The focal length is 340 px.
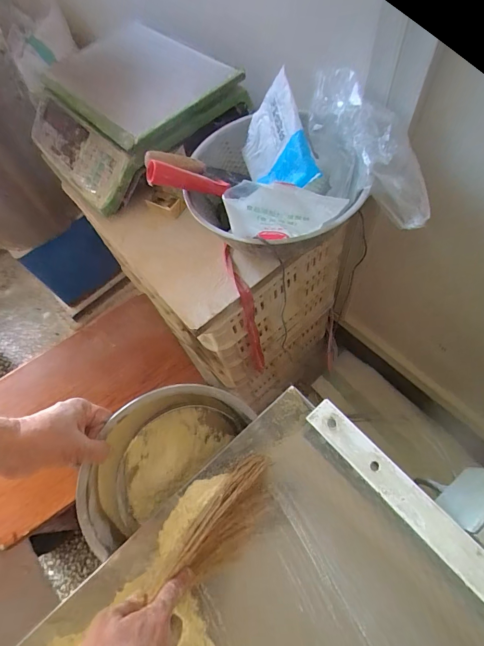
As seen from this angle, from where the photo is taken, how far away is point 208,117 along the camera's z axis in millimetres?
557

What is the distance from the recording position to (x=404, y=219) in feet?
1.331

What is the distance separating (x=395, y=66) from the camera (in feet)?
1.315

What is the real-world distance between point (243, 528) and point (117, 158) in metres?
0.547

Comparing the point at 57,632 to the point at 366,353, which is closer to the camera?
the point at 57,632

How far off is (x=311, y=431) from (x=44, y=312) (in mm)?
1164

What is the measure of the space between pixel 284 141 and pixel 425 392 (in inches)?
28.71

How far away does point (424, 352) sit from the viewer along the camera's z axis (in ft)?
2.631

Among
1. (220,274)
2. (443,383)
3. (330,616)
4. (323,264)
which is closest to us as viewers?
(330,616)

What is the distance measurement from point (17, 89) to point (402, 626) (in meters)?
1.061

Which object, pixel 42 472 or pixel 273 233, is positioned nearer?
pixel 273 233

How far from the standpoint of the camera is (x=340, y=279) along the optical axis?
0.732 metres

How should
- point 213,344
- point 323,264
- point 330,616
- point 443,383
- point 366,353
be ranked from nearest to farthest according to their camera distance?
point 330,616 < point 213,344 < point 323,264 < point 443,383 < point 366,353

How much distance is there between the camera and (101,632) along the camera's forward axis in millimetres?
266

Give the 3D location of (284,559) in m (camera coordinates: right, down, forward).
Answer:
(0.047, 0.267, 0.385)

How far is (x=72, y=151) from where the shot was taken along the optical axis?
0.588 metres

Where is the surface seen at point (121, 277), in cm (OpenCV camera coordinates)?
(-41.3, -15.4, 116.5)

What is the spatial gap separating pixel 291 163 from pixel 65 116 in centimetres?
43.5

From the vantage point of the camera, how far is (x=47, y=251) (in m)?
0.958

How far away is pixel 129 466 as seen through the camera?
42.5cm

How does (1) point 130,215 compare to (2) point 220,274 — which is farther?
(1) point 130,215

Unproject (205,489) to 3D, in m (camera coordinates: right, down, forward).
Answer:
(-0.042, 0.194, 0.399)

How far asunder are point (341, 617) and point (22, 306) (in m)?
1.358
